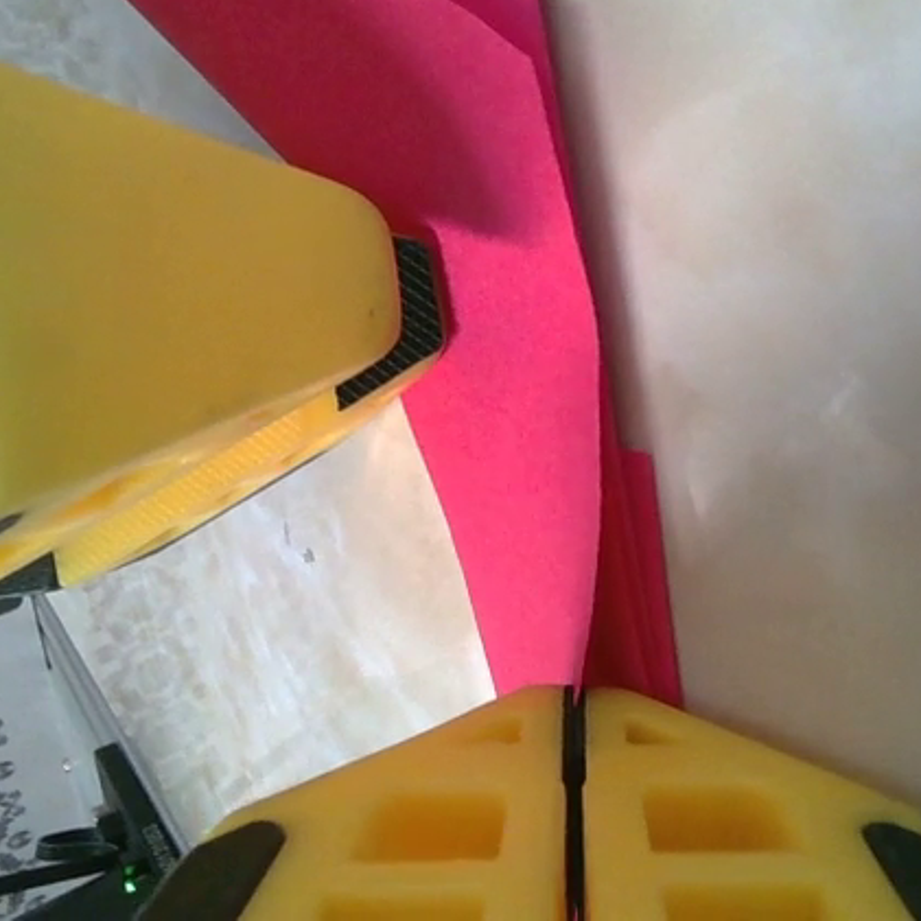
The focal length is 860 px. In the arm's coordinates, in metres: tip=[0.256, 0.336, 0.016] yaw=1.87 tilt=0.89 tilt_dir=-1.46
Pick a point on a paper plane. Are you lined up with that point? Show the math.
Paper plane: at (506, 377)
Going straight down, the gripper lands at: (622, 706)
Error right in the image ~ -0.016 m
Error up in the image ~ 0.035 m
Image right, in the arm's axes = (cos(yaw), sin(yaw)) = (cos(1.87), sin(1.87)) = (-0.295, 0.956)
Image up, in the arm's axes = (-sin(yaw), cos(yaw)) = (-0.956, -0.295)
Move = error right * image right + error up * image up = -0.016 * (-0.295, 0.956) + 0.035 * (-0.956, -0.295) = (-0.029, -0.026) m
Goal = tip + move = (0.256, 0.336) + (-0.029, -0.026) = (0.227, 0.310) m
Distance to move = sqrt((-0.029)**2 + (-0.026)**2) = 0.039 m
Lined up (within 0.02 m)? 0.039 >= 0.02, so no
